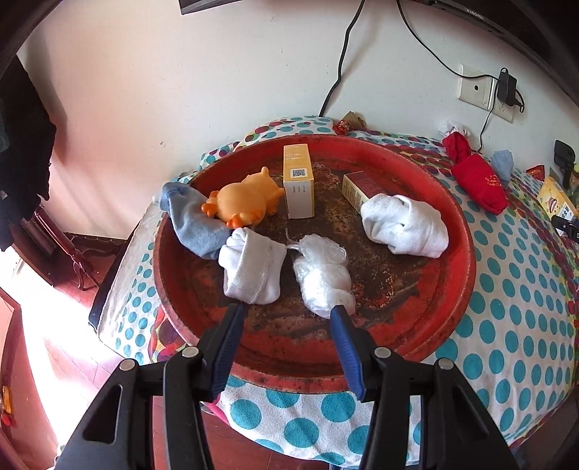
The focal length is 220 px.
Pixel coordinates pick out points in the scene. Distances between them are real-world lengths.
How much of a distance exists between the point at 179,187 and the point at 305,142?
19.9cm

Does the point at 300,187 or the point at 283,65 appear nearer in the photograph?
the point at 300,187

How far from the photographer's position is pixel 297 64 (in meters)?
0.320

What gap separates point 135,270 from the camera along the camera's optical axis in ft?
1.370

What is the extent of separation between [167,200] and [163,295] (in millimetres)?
91

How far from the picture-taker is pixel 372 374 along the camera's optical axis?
0.221 feet

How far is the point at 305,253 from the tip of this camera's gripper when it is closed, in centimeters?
4.8

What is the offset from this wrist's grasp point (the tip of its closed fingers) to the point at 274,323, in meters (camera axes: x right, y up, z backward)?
(-0.009, -0.025, -0.043)

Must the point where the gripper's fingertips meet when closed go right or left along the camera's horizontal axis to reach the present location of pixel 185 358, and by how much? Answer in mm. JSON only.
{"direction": "left", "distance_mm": 37}

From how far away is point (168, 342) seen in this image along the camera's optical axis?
16.8 cm

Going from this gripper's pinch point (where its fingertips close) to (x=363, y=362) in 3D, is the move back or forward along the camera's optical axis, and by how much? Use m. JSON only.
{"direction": "back", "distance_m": 0.061}

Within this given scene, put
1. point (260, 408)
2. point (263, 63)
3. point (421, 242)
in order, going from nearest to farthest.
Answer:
point (260, 408) < point (421, 242) < point (263, 63)

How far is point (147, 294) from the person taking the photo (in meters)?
0.377

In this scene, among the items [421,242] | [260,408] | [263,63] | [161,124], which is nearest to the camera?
[260,408]

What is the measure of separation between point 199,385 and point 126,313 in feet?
1.376

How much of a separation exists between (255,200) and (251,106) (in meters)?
0.346

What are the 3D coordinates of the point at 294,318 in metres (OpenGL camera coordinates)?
(0.007, -0.056, -0.175)

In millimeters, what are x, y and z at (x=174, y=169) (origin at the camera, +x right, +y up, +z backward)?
(-340, 247, -588)

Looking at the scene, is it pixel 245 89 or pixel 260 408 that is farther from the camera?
pixel 245 89

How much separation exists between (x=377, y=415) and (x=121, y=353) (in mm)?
444

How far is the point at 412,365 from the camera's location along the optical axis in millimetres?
67

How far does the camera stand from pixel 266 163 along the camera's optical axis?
31.8 centimetres

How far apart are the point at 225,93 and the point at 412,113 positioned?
40.3cm

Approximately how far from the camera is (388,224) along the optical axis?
0.606 ft

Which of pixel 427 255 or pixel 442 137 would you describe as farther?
pixel 442 137

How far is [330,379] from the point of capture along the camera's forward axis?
109mm

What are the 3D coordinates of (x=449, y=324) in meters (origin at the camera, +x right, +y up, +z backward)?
(0.111, -0.050, -0.115)
